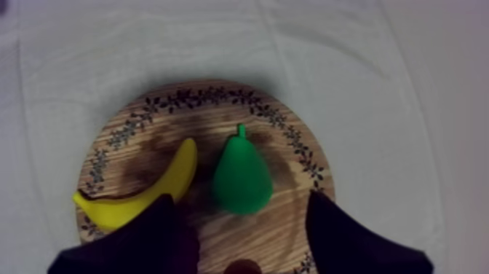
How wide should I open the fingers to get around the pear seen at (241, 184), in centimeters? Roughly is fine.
6 centimeters
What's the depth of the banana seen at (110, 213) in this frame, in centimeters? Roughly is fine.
25 centimeters
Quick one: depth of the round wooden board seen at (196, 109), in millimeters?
306 millimeters
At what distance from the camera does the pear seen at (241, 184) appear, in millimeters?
271 millimeters
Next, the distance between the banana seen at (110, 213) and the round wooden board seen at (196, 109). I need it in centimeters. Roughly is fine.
14 centimeters
